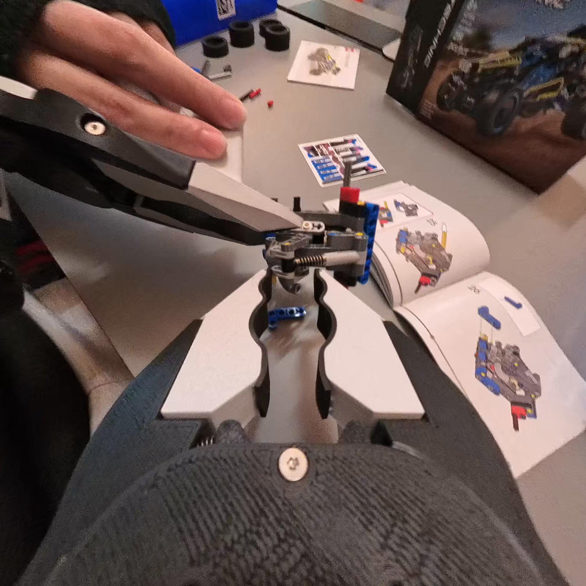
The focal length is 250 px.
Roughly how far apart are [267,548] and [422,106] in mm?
454

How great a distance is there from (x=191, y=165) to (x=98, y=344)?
0.224 m

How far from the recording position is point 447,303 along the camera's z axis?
0.677ft

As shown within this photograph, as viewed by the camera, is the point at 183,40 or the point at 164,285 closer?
the point at 164,285

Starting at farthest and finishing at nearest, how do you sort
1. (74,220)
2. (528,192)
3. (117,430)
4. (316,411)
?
(528,192)
(74,220)
(316,411)
(117,430)

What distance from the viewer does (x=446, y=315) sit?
20.0 cm

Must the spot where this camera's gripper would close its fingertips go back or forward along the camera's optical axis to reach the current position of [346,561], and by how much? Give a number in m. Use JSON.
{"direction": "back", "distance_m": 0.114}

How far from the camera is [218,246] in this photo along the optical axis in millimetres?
237

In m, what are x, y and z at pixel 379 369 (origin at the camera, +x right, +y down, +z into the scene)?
(0.026, 0.023, 0.074)

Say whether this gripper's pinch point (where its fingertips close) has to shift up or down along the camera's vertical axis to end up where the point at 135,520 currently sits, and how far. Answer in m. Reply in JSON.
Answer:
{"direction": "down", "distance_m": 0.054}

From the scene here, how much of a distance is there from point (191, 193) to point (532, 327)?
267mm

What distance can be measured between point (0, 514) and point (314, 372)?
20.4 centimetres

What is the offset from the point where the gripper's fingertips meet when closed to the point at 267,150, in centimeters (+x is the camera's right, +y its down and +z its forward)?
(-3.2, -16.4, 15.4)

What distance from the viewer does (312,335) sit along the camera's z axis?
0.200 metres

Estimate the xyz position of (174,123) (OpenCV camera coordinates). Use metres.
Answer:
(-0.055, -0.078, 0.113)

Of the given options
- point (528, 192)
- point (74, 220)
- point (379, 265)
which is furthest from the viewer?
point (528, 192)

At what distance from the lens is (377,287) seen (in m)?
0.223

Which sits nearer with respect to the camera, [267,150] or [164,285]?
[164,285]

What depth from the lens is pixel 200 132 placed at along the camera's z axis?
0.383 feet

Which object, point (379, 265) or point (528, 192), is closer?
point (379, 265)

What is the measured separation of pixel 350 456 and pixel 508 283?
0.244m

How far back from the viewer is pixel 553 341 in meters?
0.198

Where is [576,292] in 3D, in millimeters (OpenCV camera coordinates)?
(262, 0, 227)

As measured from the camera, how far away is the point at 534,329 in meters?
0.199

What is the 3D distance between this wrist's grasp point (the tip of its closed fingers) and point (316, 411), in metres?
0.103

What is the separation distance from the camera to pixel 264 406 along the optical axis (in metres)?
0.153

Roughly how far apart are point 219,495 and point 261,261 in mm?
198
